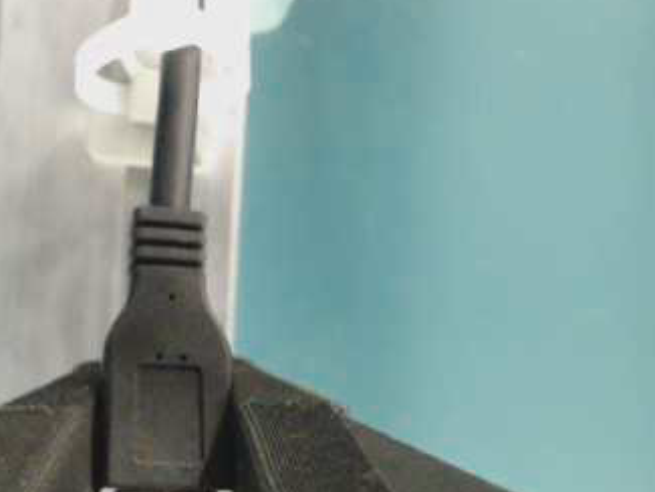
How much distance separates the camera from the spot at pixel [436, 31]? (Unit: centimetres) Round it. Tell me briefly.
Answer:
24 cm.
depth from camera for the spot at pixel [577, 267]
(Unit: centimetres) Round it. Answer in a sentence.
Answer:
The spot at pixel [577, 267] sits about 24 cm away.
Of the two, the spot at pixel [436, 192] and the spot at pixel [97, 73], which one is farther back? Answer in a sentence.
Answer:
I'd go with the spot at pixel [436, 192].
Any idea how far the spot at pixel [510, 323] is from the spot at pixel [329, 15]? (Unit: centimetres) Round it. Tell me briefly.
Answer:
Roughly 7 cm.
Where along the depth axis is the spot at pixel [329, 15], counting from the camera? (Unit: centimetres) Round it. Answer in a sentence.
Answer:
Its depth is about 24 cm.
